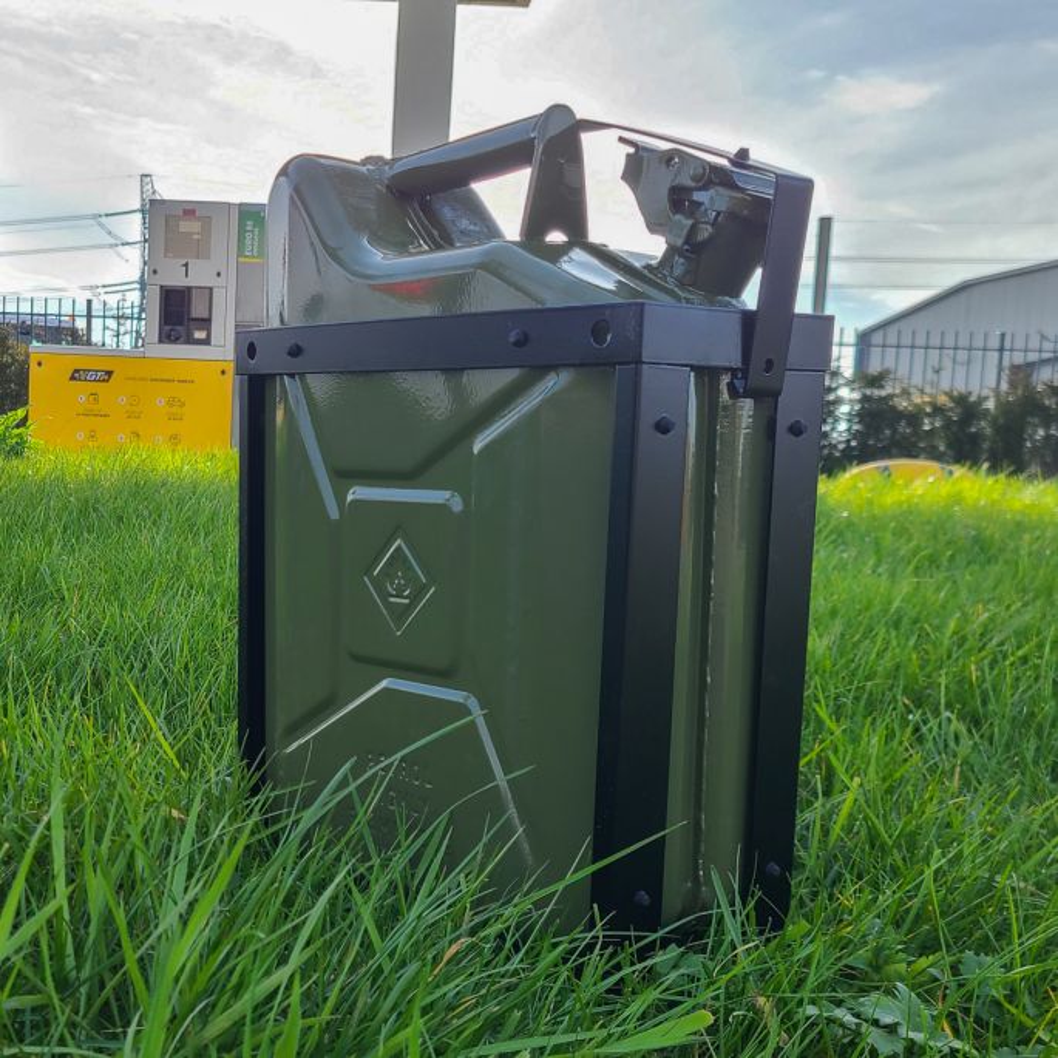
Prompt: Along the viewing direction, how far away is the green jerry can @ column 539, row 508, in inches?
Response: I'd estimate 38.3 inches.

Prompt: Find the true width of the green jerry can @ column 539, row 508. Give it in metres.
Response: That'd be about 0.333 metres.

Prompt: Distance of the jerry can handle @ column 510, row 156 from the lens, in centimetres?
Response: Looks like 109.3 centimetres.

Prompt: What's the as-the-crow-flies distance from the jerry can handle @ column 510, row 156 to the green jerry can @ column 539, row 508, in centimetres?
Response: Straight line: 25.2 centimetres.

